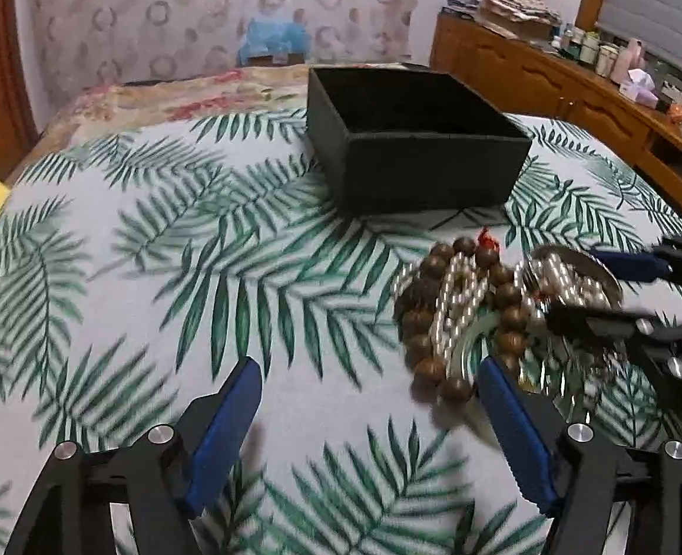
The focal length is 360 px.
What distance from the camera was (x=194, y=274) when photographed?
183 millimetres

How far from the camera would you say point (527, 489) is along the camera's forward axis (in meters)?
0.07

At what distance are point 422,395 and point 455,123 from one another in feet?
0.78

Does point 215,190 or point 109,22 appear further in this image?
point 109,22

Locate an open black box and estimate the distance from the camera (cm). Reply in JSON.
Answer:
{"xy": [411, 148], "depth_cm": 18.8}

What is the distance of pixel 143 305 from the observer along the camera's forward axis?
168 millimetres

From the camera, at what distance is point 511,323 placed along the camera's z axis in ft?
0.52

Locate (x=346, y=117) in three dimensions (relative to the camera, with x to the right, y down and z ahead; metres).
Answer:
(0.003, -0.135, 0.286)

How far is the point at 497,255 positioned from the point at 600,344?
7.8 centimetres

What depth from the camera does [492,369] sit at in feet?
0.35

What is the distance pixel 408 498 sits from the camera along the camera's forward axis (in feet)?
0.39

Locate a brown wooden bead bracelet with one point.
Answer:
(430, 319)

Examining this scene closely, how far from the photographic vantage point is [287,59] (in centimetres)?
161.0

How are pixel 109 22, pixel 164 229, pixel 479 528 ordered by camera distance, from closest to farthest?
pixel 479 528 < pixel 164 229 < pixel 109 22

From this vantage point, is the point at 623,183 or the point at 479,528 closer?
the point at 479,528

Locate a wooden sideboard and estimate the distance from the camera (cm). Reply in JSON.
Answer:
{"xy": [579, 101], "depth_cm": 106.4}

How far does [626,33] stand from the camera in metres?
1.03

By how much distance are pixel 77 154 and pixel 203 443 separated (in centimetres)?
32.5

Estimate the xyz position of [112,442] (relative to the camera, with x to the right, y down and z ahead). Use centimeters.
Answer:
(-9.8, 7.0, 12.0)

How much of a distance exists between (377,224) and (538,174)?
179mm
